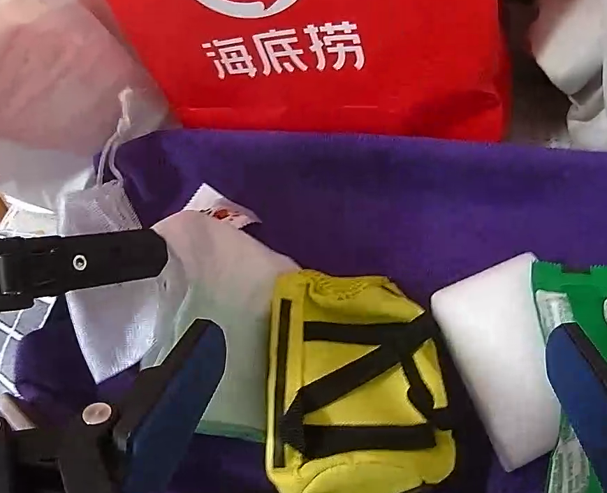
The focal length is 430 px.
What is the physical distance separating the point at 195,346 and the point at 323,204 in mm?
162

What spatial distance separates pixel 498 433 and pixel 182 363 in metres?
0.114

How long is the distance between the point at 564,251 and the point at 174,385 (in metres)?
0.180

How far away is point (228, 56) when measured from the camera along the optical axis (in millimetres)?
225

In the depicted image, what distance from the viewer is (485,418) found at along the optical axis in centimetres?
14.3

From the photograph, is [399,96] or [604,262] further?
[399,96]

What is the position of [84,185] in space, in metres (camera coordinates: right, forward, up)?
(-0.172, 0.302, 0.042)

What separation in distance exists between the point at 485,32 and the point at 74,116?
0.889ft

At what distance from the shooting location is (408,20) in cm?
16.9

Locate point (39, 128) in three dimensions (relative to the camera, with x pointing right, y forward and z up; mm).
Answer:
(-193, 258, 76)

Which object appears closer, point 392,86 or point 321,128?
point 392,86

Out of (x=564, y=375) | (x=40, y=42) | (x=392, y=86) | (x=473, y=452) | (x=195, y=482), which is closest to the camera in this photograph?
(x=564, y=375)

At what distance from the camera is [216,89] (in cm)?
25.4

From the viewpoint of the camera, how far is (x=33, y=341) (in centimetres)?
22.4

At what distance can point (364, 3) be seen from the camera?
169 mm

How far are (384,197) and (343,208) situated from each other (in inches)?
0.98

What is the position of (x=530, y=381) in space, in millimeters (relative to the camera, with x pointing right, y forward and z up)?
(80, 136, -51)

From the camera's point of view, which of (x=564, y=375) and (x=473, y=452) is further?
(x=473, y=452)

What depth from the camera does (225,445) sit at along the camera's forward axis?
192 millimetres

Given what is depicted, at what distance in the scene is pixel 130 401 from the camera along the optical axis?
0.083 meters

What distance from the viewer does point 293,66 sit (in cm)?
21.5

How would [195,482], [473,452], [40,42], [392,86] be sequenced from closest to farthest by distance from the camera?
[473,452] → [195,482] → [392,86] → [40,42]

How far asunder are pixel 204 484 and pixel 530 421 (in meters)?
0.146
